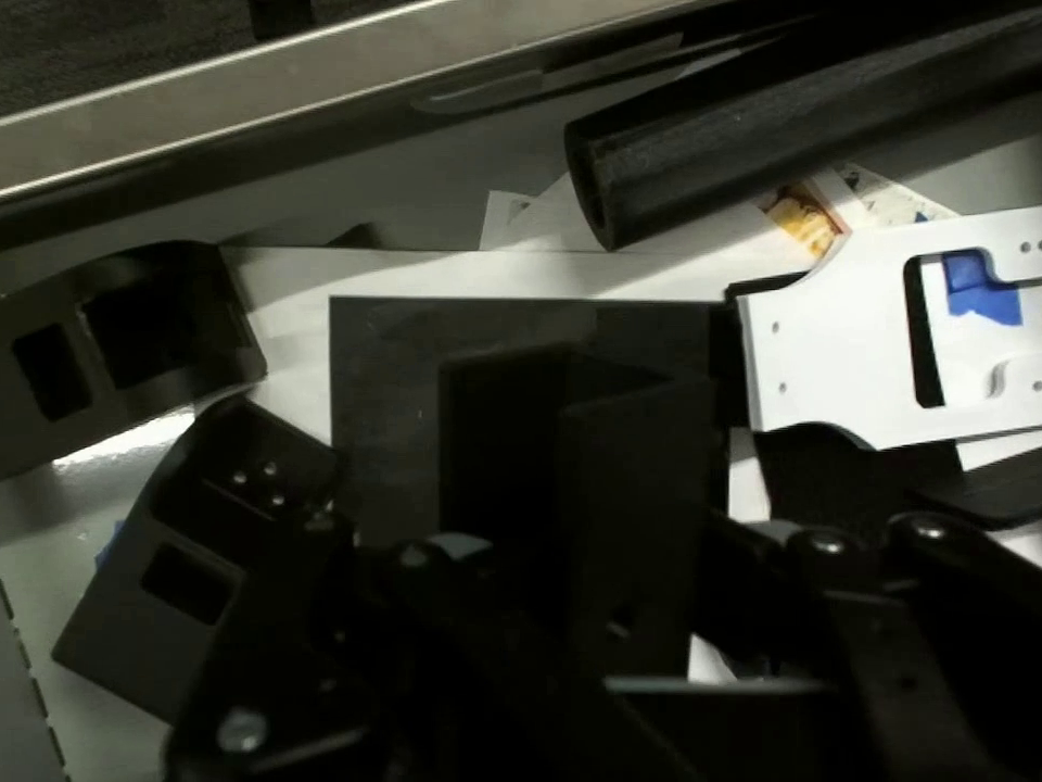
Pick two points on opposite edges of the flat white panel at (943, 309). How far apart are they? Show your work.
Physical size ≈ 7.2 cm
Opposite edges: (932, 219), (960, 442)
Size in pixels = √((960 - 932)² + (442 - 219)²) = 225 px
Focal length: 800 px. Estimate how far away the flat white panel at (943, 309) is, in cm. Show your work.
Depth = focal length × physical size / size in pixels = 800 × 7.2 / 225 = 25.6 cm
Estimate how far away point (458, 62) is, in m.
0.182
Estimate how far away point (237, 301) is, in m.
0.258
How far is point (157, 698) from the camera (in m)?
0.229
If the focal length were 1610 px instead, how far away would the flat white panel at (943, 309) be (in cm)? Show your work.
Depth = focal length × physical size / size in pixels = 1610 × 7.2 / 225 = 51.5 cm
